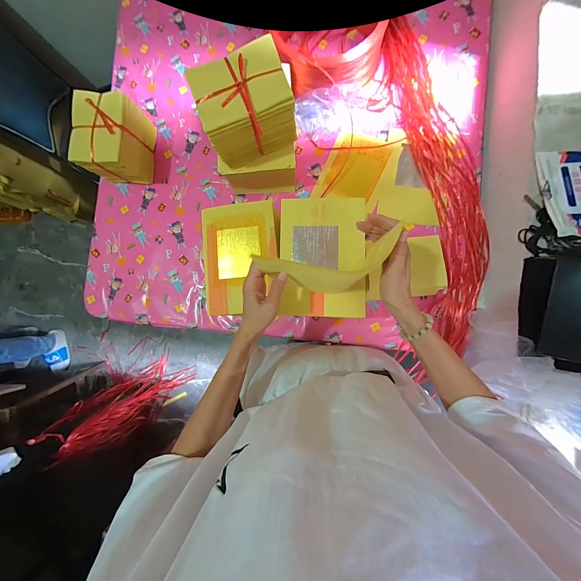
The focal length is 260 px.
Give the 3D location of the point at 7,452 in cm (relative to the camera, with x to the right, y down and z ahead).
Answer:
(-78.6, 45.1, 71.8)

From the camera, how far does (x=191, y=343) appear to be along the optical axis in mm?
1436

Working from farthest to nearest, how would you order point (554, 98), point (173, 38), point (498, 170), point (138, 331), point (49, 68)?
point (138, 331) → point (49, 68) → point (173, 38) → point (498, 170) → point (554, 98)

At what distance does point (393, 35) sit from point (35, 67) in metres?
1.24

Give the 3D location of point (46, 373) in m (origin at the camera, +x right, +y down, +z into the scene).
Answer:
(-1.307, 0.446, 1.382)

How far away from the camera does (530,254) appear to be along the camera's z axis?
463 mm

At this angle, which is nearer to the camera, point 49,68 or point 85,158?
point 85,158

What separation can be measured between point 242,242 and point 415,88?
581 mm

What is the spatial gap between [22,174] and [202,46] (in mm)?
981

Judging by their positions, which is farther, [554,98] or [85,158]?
[85,158]

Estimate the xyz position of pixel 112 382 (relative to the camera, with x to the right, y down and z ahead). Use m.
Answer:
(-1.010, 0.525, 1.464)

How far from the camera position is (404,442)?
22.2 cm

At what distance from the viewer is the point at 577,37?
489 millimetres

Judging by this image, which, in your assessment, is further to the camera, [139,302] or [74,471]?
[74,471]

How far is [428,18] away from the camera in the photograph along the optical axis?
64.8 cm

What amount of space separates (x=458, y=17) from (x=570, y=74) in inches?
12.73

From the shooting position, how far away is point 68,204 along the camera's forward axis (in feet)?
4.21

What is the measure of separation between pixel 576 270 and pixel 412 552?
1.959 feet

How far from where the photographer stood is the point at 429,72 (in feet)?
2.09

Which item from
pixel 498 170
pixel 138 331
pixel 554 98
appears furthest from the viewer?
pixel 138 331

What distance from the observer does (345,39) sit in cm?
66.9

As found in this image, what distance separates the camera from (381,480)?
193mm

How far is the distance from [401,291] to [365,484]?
0.782 feet
